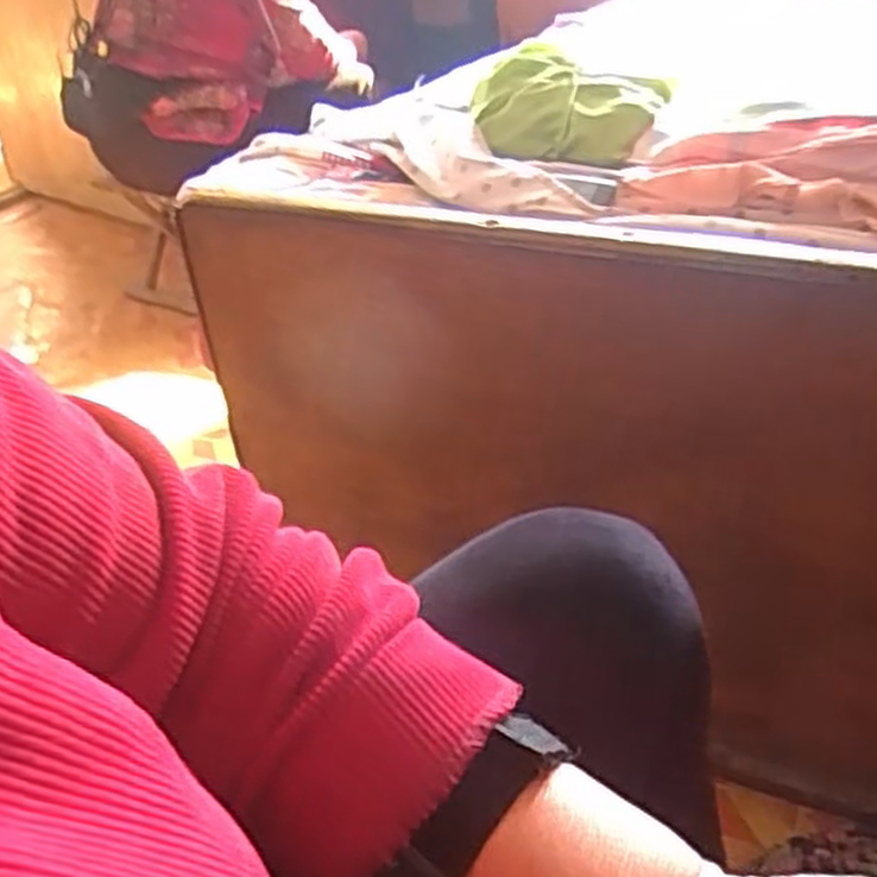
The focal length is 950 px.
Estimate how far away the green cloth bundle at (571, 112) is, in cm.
91.1
